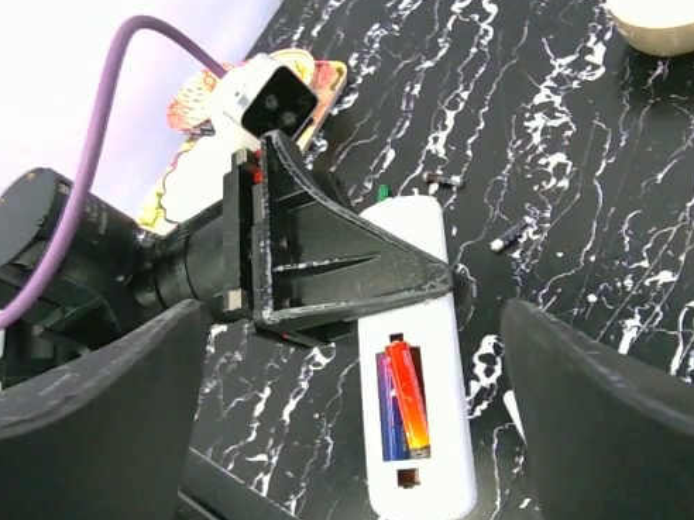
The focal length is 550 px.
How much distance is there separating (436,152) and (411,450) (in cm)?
41.7

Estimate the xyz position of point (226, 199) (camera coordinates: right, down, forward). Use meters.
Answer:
(-0.060, -0.030, 0.275)

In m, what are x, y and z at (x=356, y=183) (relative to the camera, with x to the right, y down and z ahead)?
(0.011, -0.086, 0.619)

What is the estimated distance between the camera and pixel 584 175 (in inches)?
19.43

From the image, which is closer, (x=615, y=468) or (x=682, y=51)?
(x=615, y=468)

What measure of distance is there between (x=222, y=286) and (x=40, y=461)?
20.9cm

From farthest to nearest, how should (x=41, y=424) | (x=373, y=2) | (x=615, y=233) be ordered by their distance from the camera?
(x=373, y=2)
(x=615, y=233)
(x=41, y=424)

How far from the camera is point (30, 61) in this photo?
0.655 m

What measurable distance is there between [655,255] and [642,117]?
0.145 m

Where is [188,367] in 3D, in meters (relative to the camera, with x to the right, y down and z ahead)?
(-0.038, 0.026, 0.135)

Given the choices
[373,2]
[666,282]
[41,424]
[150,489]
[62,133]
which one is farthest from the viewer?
[373,2]

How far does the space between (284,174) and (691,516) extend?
23.0 cm

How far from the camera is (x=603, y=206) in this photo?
47.1 centimetres

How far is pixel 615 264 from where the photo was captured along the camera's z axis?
44.3 centimetres

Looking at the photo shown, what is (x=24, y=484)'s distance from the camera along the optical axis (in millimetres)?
71

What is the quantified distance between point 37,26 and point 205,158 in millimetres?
246

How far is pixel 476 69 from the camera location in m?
0.619

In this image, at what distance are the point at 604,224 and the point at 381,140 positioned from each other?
27.1cm

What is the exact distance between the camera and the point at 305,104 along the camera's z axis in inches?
12.56

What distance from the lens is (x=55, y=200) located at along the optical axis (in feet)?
0.832

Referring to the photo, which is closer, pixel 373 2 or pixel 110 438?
pixel 110 438

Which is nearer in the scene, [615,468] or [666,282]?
[615,468]

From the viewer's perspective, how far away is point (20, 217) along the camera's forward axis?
0.850 feet
